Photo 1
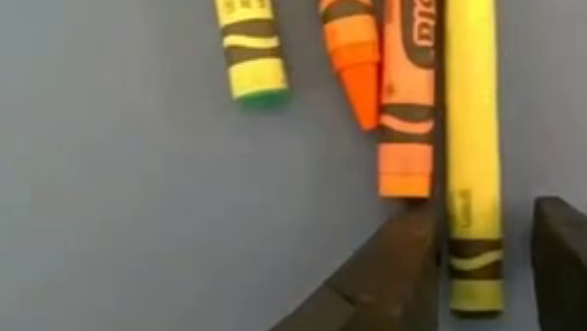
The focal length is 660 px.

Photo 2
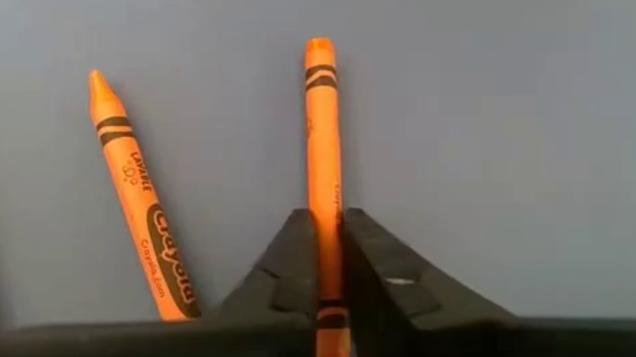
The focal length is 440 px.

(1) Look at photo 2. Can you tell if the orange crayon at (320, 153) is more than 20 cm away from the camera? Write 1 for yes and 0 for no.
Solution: 0
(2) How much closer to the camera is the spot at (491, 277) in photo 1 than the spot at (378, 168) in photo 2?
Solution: 2.2 cm.
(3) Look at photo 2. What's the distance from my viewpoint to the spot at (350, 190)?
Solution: 11.1 cm.
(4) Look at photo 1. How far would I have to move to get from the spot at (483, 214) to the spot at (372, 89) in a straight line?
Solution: 2.4 cm.
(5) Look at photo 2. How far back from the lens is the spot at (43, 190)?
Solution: 10.3 cm.
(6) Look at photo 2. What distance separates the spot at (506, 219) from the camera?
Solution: 11.3 cm.
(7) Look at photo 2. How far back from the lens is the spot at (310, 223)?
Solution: 9.7 cm.
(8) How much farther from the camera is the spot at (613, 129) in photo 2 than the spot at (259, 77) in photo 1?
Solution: 2.9 cm.
